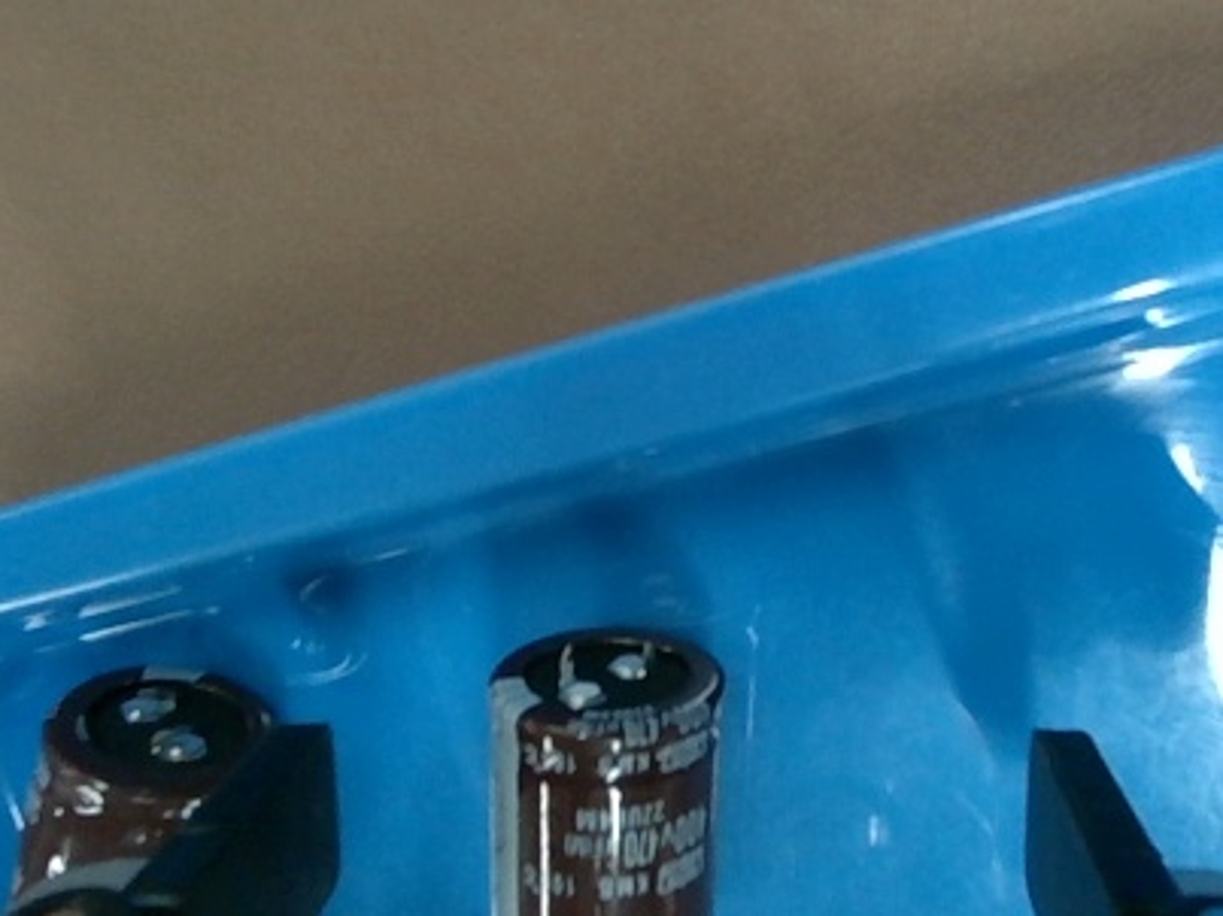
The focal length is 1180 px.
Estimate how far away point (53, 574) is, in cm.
14.3
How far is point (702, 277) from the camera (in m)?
0.16
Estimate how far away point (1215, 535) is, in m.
0.15
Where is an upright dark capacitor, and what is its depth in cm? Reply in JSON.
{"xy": [605, 823], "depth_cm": 13.8}
